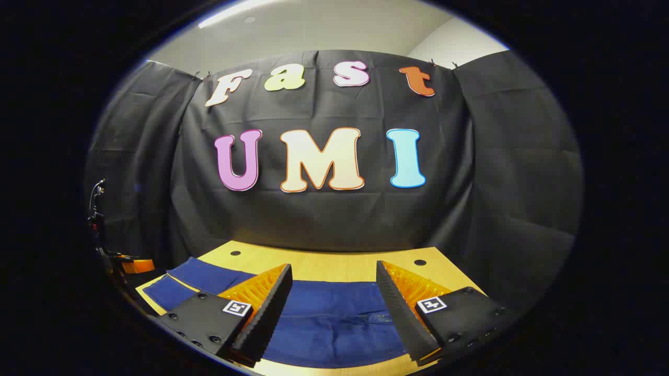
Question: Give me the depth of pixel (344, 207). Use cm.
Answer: Roughly 71.7 centimeters.

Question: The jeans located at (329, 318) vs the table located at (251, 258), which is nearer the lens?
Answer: the jeans

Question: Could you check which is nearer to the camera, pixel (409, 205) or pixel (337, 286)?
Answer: Pixel (337, 286) is nearer the lens.

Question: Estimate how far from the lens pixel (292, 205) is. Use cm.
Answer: I'd estimate 70.9 centimeters.

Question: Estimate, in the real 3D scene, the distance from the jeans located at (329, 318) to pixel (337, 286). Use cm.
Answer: Estimated: 15.3 centimeters.

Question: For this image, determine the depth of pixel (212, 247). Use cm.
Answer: It's 69.6 centimeters away.

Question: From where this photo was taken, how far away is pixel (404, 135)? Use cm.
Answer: Its depth is about 68.7 centimeters.

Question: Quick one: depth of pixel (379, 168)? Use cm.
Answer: Looks like 70.6 centimeters.

